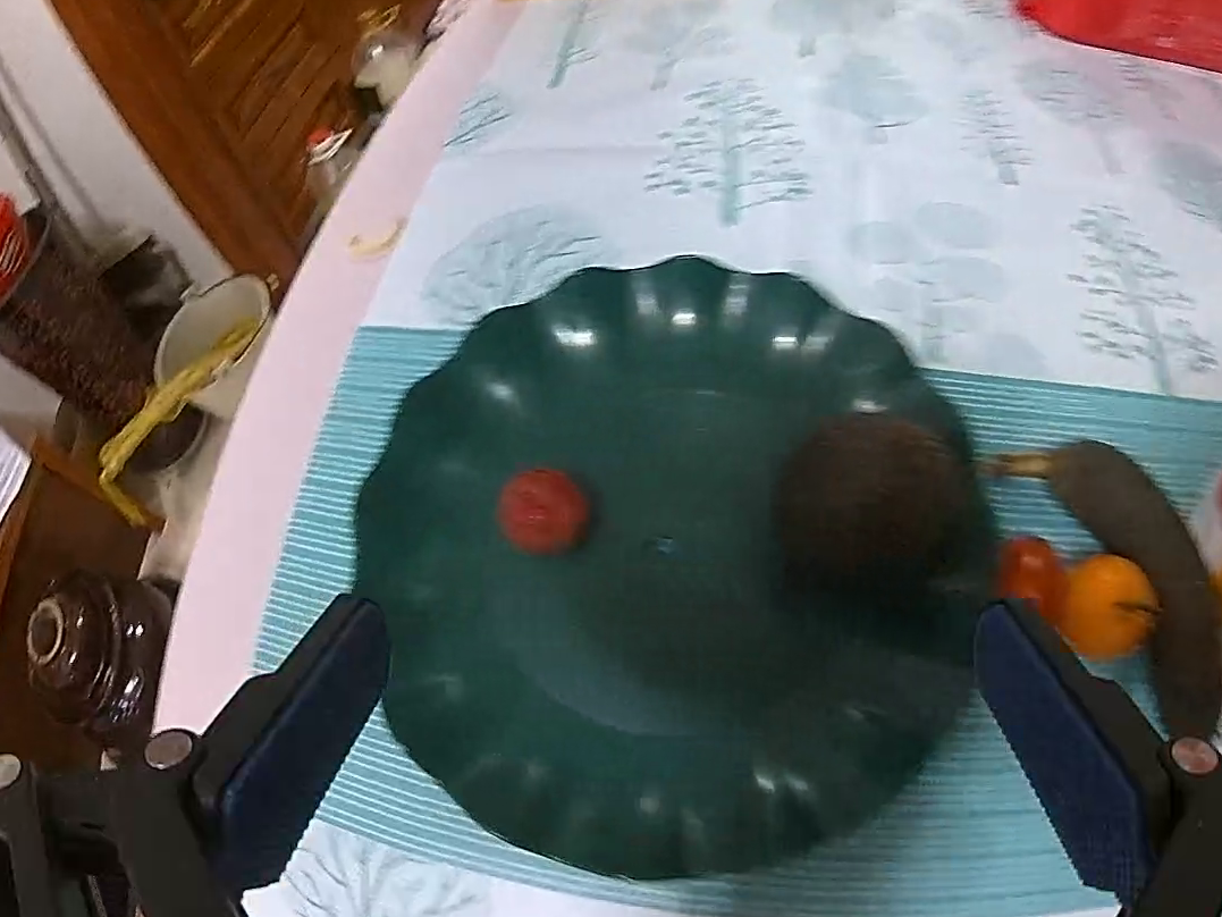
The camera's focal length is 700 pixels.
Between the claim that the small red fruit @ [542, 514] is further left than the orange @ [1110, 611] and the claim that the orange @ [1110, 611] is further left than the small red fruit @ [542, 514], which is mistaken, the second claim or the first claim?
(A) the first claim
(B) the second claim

B

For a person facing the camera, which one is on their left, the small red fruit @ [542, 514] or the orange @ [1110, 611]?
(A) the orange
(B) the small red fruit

A

